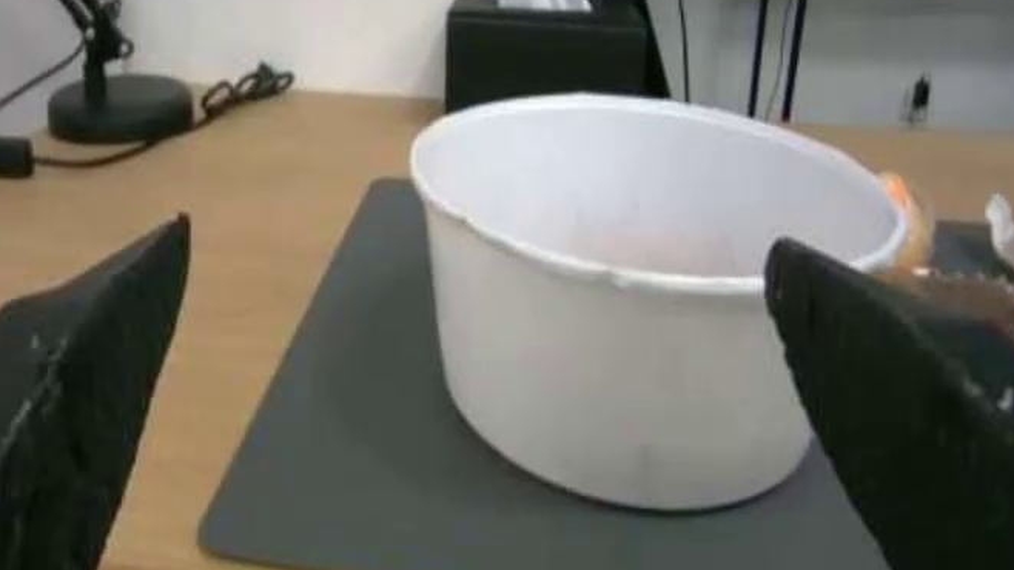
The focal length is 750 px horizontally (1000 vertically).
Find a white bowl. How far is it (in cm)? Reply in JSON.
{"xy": [604, 228], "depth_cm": 47.1}
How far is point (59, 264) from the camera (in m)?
0.529
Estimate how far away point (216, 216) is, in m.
0.599
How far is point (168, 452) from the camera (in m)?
0.366
